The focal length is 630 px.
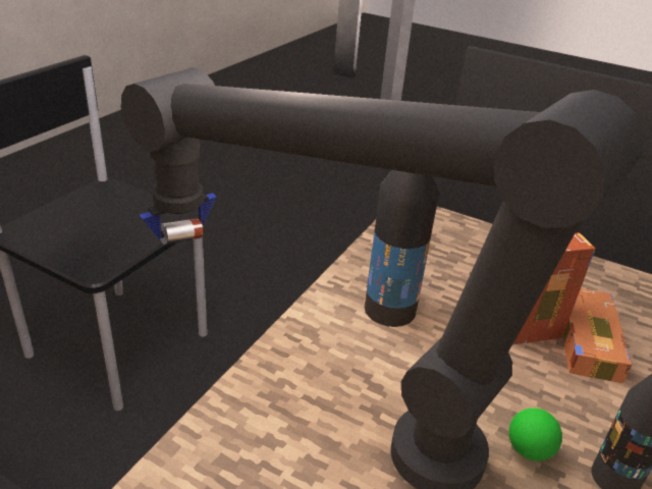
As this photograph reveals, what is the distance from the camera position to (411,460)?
0.768m

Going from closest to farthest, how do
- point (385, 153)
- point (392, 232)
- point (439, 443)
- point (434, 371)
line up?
1. point (385, 153)
2. point (434, 371)
3. point (439, 443)
4. point (392, 232)

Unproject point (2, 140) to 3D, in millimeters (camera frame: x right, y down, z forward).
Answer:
(-842, -272, 1632)

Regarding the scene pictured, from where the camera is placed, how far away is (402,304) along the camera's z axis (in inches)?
39.36

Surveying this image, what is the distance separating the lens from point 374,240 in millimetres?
973

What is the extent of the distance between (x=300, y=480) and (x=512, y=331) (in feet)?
1.086

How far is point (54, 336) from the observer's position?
2.042 meters

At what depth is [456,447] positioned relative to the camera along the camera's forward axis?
0.755 m

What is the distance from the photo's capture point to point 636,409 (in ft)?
2.365

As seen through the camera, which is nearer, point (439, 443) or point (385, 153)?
point (385, 153)

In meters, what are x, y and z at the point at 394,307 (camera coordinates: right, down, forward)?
(0.110, 0.100, 1.001)

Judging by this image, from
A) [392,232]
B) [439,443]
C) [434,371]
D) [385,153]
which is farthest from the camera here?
[392,232]

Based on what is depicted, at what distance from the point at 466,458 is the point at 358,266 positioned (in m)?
0.458

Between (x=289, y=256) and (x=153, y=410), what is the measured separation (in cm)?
88.7

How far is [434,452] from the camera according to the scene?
30.05 inches

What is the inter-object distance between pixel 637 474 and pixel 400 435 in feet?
0.937

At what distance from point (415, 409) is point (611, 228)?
1.054m

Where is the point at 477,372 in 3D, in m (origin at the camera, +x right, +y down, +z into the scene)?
(0.163, 0.138, 0.675)

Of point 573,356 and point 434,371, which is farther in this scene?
point 573,356

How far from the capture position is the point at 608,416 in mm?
897

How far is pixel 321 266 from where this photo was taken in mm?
2465

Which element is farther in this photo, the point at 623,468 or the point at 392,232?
the point at 392,232

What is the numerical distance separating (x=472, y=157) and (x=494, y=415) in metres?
0.464
